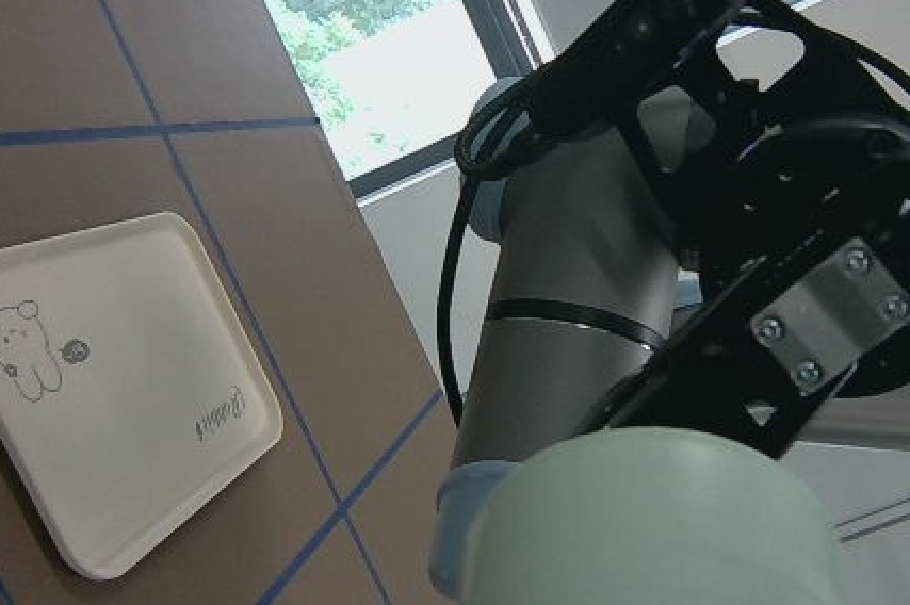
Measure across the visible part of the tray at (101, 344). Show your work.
Real span ≈ 22.6 cm
Edges: (49, 239), (188, 517)
Span in the image = √((188 − 49)² + (517 − 239)²) = 311 px
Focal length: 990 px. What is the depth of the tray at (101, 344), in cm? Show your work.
Depth = focal length × real span ÷ span in the image = 990 × 22.6 ÷ 311 = 71.9 cm
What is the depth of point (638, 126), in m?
0.311
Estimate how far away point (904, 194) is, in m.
0.204
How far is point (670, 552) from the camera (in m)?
0.148
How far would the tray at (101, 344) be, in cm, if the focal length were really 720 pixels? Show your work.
Depth = focal length × real span ÷ span in the image = 720 × 22.6 ÷ 311 = 52.3 cm
